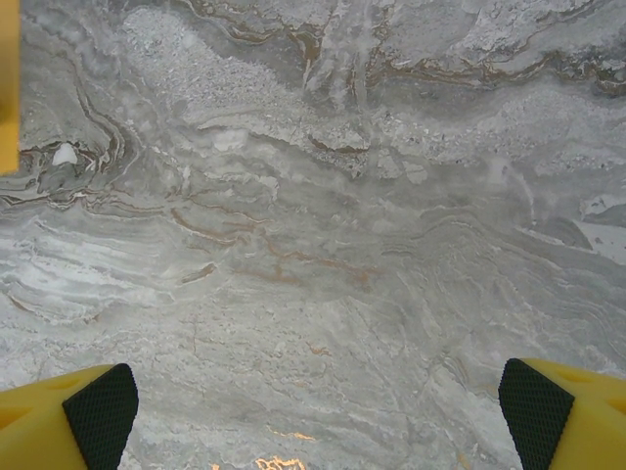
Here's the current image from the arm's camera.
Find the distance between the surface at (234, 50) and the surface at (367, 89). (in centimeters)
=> approximately 10.4 centimeters
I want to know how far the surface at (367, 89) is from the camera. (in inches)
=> approximately 9.8 inches
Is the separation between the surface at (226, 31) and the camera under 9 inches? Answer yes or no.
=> no
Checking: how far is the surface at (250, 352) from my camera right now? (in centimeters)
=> approximately 22.8 centimeters
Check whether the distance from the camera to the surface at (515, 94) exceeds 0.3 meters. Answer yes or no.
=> no
